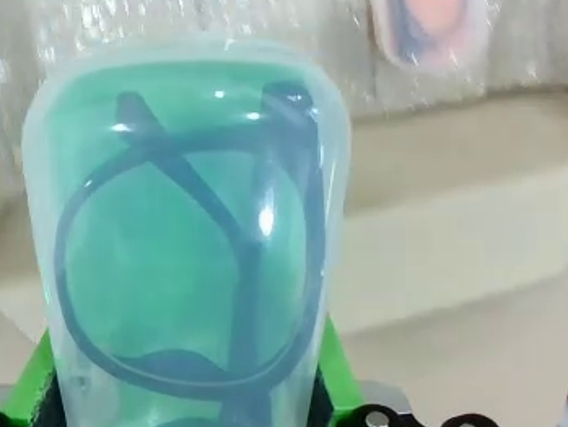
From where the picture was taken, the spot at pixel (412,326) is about 425 mm away.
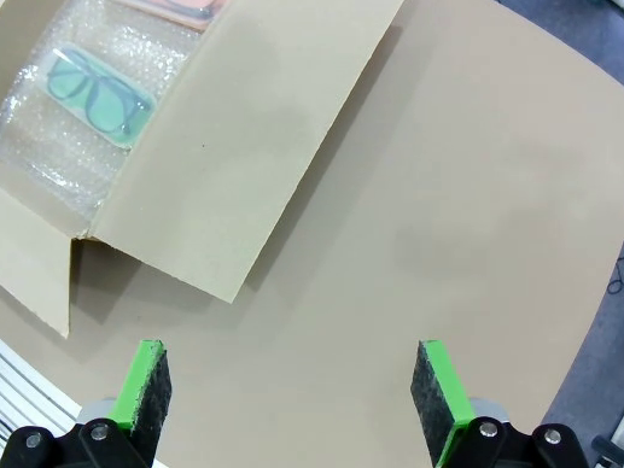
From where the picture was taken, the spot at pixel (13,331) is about 400 mm away.
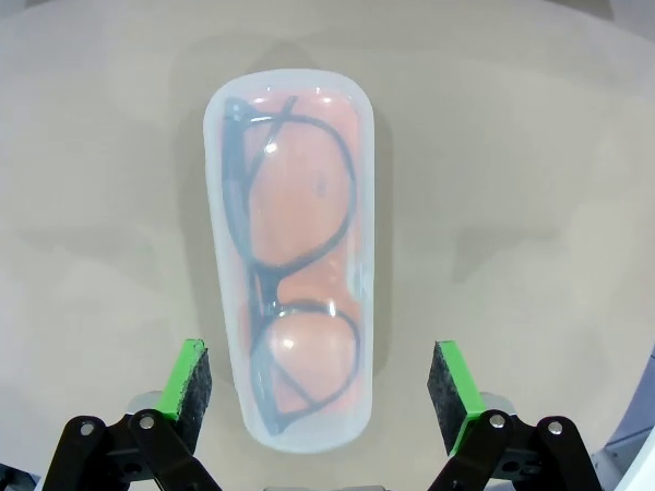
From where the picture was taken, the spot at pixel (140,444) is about 79 mm away.
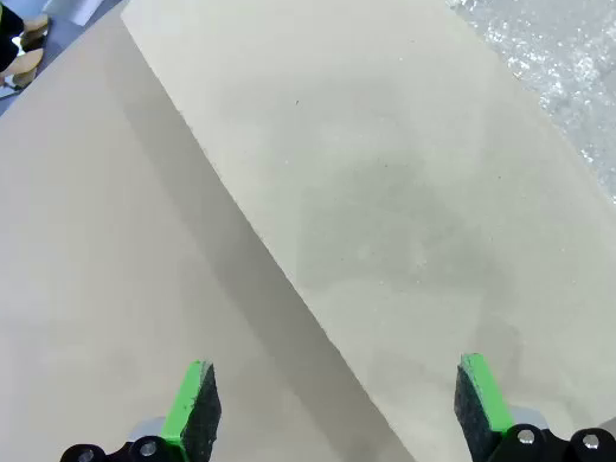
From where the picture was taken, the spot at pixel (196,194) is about 261 mm away.
